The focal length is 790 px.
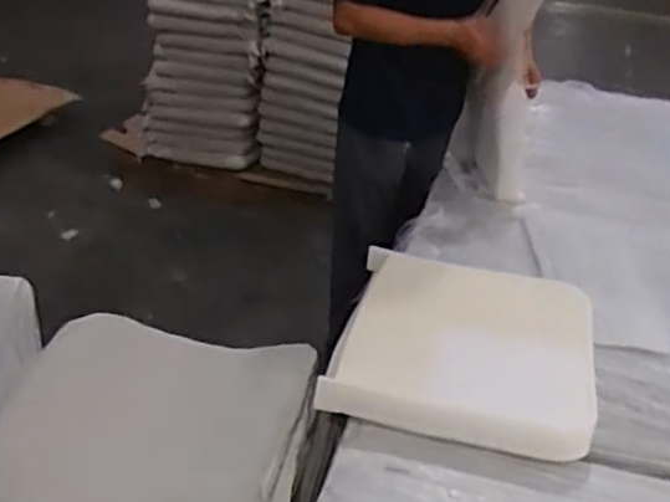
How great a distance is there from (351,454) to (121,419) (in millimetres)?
451

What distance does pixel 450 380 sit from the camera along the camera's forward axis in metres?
1.22

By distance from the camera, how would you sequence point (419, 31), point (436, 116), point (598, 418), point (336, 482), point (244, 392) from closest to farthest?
1. point (336, 482)
2. point (598, 418)
3. point (244, 392)
4. point (419, 31)
5. point (436, 116)

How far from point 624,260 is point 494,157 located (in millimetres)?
458

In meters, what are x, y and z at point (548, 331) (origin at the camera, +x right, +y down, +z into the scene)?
(0.359, 0.135, 1.328)

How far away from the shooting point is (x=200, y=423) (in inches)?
52.88

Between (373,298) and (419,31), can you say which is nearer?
(373,298)

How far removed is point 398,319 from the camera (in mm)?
1355

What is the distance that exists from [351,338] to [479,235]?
1.982 ft

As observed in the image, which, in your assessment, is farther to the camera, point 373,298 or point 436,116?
point 436,116

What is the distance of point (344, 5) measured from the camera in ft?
5.95

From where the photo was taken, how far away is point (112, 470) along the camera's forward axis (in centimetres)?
127.4

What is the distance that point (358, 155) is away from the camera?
2.12 meters

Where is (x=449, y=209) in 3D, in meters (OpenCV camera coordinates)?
(0.280, -0.102, 1.936)

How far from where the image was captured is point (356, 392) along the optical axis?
4.008ft

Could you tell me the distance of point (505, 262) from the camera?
1.73 m

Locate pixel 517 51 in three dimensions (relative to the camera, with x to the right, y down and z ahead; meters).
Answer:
(0.424, -0.463, 1.835)

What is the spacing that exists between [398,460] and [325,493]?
0.12 m

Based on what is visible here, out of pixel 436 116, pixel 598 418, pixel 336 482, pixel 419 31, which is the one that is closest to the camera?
pixel 336 482

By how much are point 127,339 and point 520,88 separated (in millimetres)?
1074

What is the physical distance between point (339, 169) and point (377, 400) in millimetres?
1071

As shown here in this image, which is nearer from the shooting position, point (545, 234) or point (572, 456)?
point (572, 456)

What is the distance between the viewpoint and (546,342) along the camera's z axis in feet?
4.30
